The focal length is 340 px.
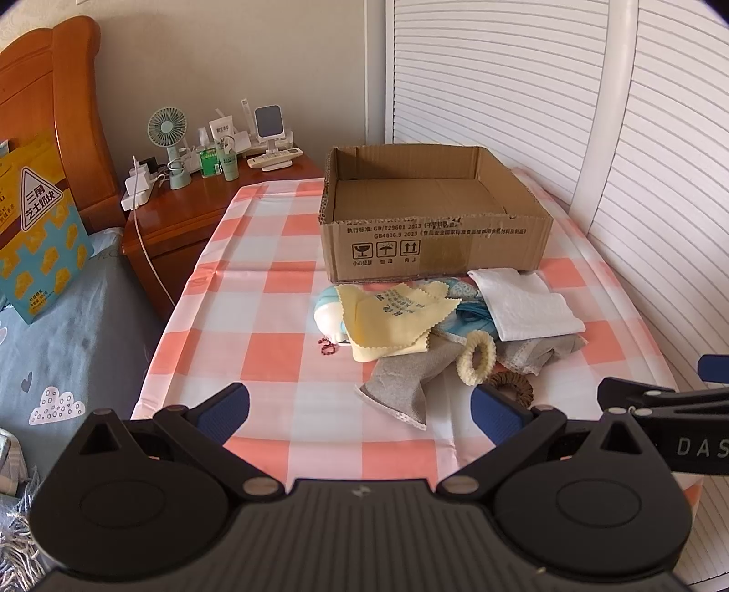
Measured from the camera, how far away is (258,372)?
29.5 centimetres

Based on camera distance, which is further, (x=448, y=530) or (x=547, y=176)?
(x=547, y=176)

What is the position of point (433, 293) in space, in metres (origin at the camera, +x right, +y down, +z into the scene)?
(0.068, -0.011, 0.311)

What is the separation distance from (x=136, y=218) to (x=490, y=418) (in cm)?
72.3

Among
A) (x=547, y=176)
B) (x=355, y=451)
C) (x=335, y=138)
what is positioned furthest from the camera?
(x=335, y=138)

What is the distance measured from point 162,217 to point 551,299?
72.2 centimetres

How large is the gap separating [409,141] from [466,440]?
0.948 metres

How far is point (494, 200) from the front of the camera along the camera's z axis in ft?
1.554

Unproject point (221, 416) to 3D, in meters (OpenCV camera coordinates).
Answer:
(-0.049, 0.039, 0.109)

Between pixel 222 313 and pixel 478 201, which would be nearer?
pixel 222 313

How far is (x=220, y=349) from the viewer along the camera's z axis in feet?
1.026

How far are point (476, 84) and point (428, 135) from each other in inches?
10.21

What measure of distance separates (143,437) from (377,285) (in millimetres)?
309

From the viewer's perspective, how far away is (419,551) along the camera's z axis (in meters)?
0.043

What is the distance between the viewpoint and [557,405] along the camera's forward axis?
0.252 metres

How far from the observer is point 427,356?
253mm

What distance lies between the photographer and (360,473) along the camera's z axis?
227 mm

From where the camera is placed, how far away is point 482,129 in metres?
0.664

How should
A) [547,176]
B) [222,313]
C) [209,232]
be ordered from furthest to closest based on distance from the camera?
[209,232]
[547,176]
[222,313]

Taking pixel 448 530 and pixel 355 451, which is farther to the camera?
pixel 355 451

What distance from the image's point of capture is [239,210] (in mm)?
502

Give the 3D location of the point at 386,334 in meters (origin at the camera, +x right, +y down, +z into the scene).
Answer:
(0.021, 0.022, 0.273)

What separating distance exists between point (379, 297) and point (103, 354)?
465mm
